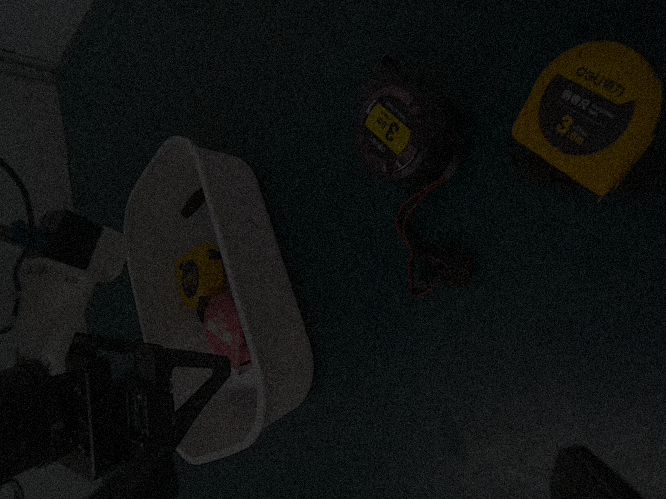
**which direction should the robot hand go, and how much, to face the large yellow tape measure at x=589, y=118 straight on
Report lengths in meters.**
You'd go 0.109m to the right and 0.053m up.

